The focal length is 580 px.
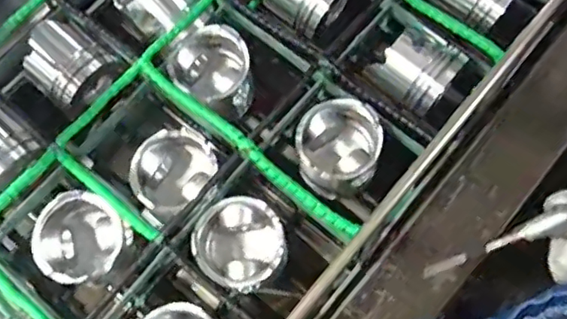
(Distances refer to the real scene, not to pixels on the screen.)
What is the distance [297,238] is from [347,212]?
7.0 centimetres

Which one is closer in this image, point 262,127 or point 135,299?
point 135,299

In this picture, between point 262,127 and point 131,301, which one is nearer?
point 131,301

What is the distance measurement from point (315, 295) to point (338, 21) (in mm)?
334

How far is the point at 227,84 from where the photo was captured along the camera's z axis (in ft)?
2.243

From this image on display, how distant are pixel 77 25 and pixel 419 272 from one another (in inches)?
19.13

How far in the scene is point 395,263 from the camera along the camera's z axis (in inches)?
24.79

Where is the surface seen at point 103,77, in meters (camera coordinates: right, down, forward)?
(-0.213, -0.097, 0.688)

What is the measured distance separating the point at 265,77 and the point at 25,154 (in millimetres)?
296

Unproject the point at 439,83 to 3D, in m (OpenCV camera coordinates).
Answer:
(0.179, -0.087, 0.665)

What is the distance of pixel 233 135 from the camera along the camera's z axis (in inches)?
24.20

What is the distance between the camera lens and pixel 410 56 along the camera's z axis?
0.673 metres

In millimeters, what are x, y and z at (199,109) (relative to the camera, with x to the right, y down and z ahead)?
(-91, -55, 634)

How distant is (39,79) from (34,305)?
26.0cm

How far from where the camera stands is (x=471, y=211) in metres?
0.650

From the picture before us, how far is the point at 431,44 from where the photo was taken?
2.169ft

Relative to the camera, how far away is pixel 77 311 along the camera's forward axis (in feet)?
2.292

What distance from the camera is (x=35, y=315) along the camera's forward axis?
0.573 m

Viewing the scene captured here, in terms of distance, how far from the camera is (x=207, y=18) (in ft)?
2.349

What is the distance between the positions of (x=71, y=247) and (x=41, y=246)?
3.2 centimetres

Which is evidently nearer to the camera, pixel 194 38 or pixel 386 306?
pixel 386 306
